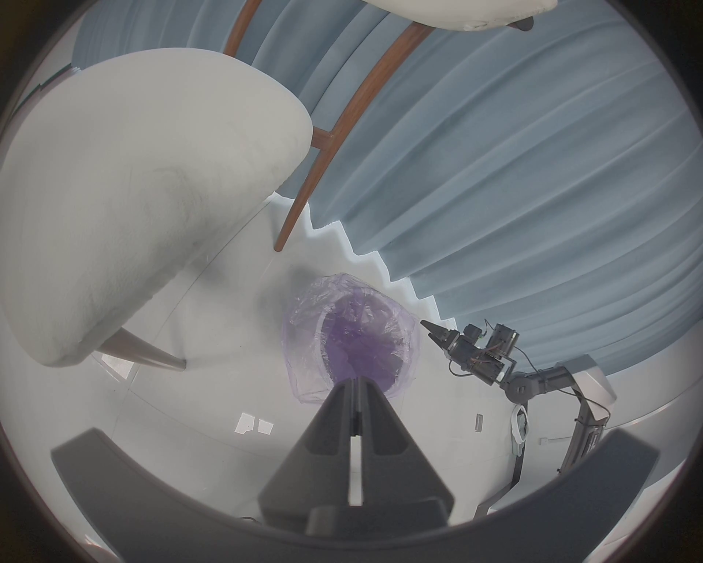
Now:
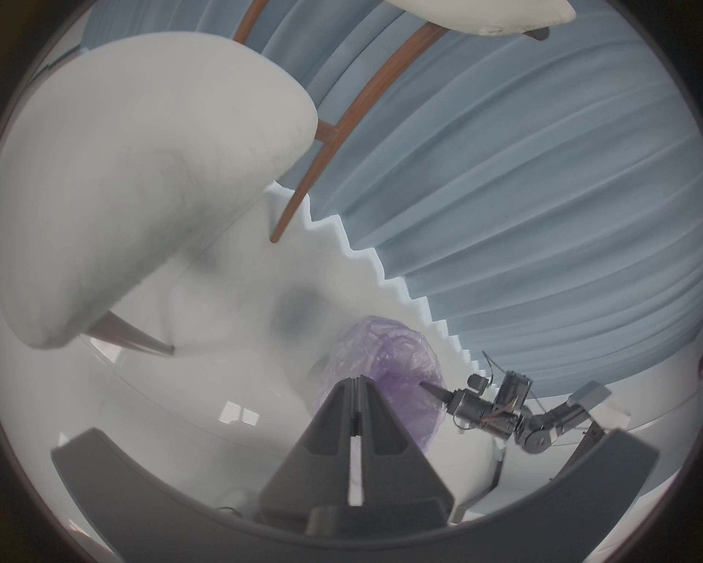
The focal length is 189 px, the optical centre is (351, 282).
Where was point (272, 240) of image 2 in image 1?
[276, 249]
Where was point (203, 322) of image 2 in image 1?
[212, 334]
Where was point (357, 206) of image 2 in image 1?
[357, 211]
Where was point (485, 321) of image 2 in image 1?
[494, 316]
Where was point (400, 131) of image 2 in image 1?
[394, 133]
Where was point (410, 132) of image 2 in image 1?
[405, 133]
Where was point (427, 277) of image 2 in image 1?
[432, 276]
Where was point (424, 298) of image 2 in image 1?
[431, 297]
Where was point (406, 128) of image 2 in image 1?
[400, 130]
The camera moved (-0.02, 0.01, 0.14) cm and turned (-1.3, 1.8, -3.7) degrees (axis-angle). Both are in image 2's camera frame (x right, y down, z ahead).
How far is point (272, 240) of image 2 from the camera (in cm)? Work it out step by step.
Same point in image 1: (276, 249)
Lens distortion: small
Without the rotation = (276, 249) rotated by (1.3, -1.8, 3.7) degrees = (271, 239)
Parallax in x = 271 - 272 = -1 px, too small to triangulate
Estimated depth ≈ 54.1 cm
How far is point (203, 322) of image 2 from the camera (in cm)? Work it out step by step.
Same point in image 1: (212, 334)
Lens distortion: too large to triangulate
Estimated depth ≈ 37.5 cm
